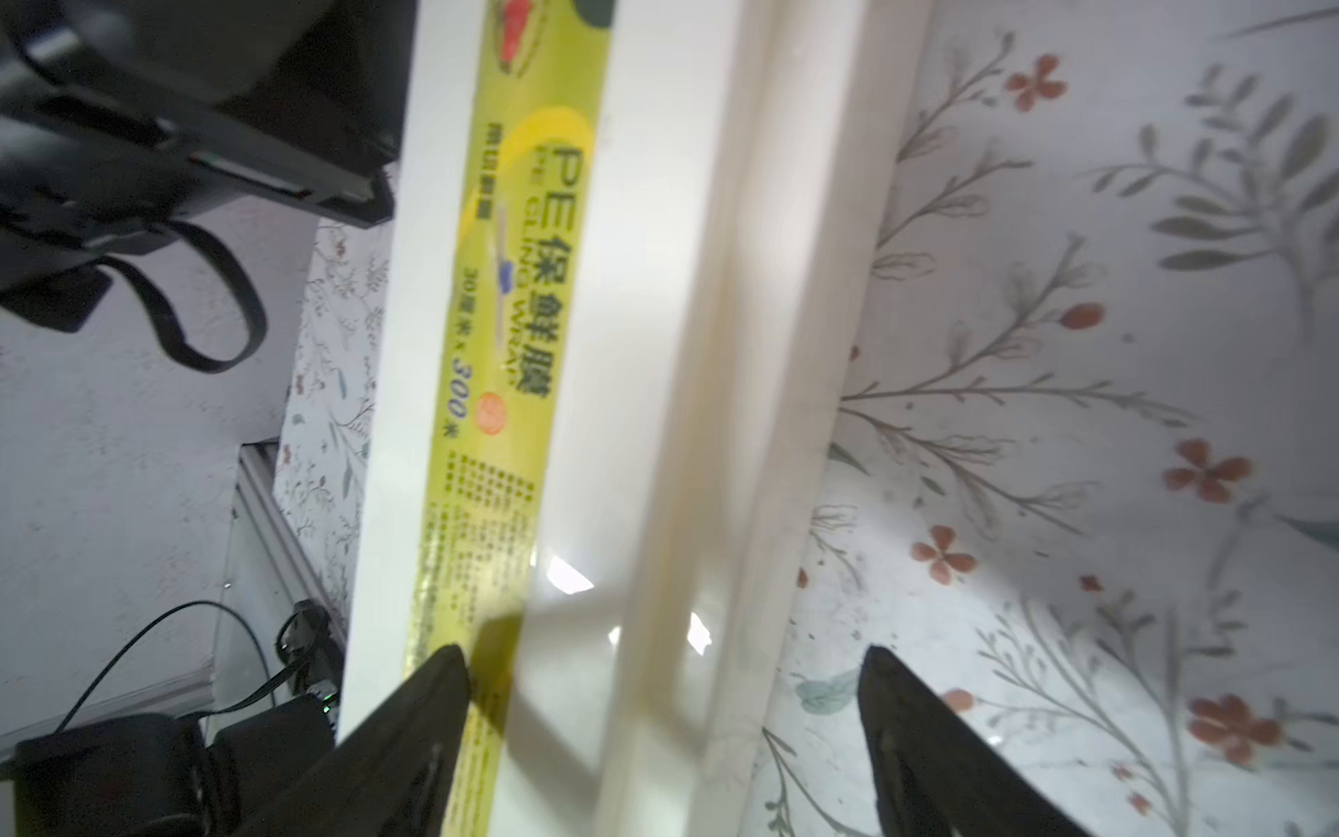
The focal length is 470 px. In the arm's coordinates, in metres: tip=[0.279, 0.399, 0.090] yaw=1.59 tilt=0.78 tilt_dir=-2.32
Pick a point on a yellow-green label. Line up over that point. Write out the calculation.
Yellow-green label: at (546, 39)
Where the gripper would land: (666, 678)
Error right in the picture ~ -0.008 m
Error up in the picture ~ 0.110 m
Picture right, in the arm's axes = (cos(yaw), sin(yaw)) = (cos(1.59), sin(1.59)) = (-0.019, 1.000)
Picture up, in the arm's axes = (-sin(yaw), cos(yaw)) = (-1.000, -0.019)
Move = error right * picture right + error up * picture up = -0.008 * (-0.019, 1.000) + 0.110 * (-1.000, -0.019) = (-0.110, -0.010) m
Goal = tip + move = (0.279, 0.399) + (-0.110, -0.010) = (0.169, 0.389) m
Length of the move = sqrt((-0.110)**2 + (-0.010)**2) = 0.110 m
Already lined up (within 0.02 m)? 0.110 >= 0.02, so no
